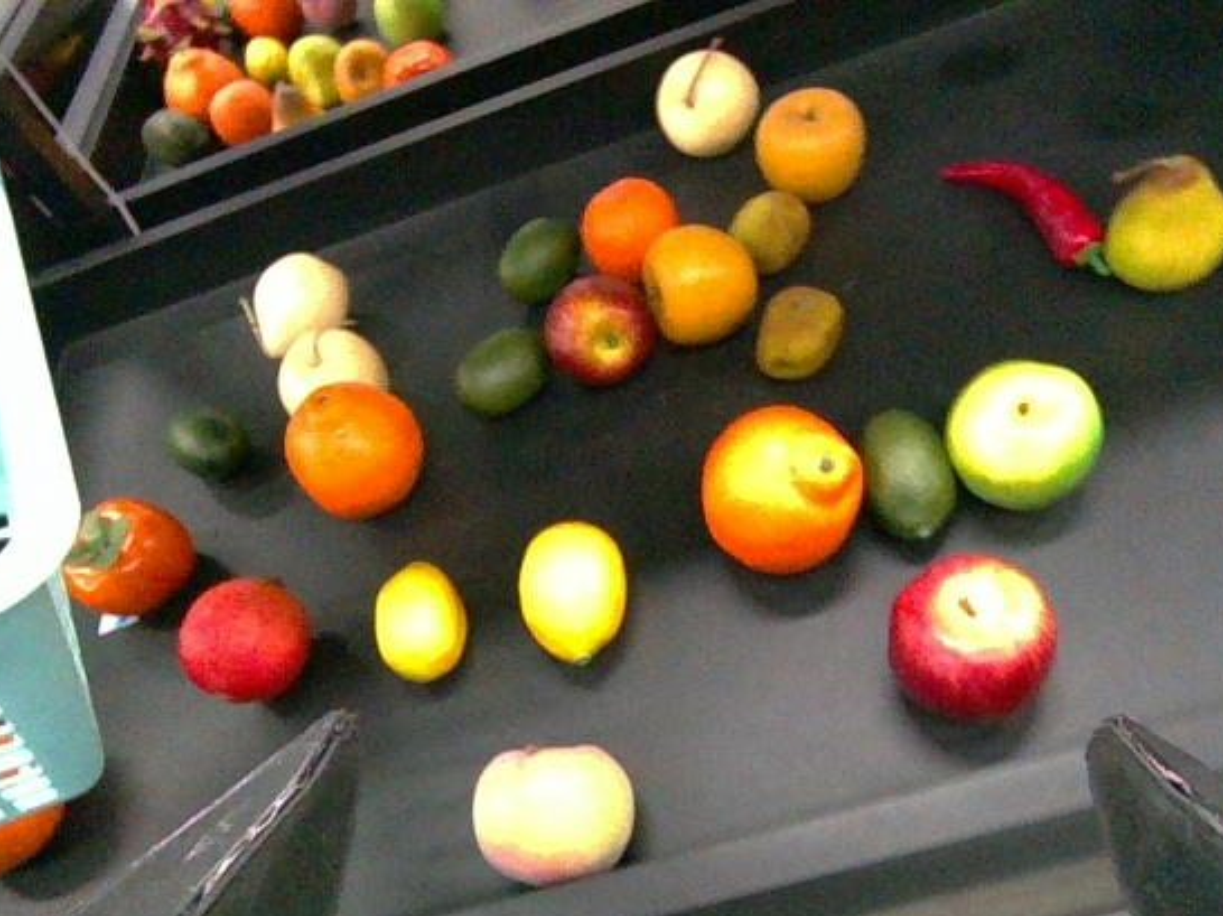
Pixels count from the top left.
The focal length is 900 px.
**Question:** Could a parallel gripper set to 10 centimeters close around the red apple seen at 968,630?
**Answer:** yes

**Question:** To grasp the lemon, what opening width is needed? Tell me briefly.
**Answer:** Looks like 6.6 centimeters.

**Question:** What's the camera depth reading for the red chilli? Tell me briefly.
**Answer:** It's about 61.7 centimeters away.

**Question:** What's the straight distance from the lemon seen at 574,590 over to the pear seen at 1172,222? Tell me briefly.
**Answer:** 43.8 centimeters

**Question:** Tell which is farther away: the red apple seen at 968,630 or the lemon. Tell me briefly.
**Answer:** Looks like the lemon.

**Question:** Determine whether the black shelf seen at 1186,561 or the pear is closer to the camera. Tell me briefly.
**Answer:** The black shelf is closer.

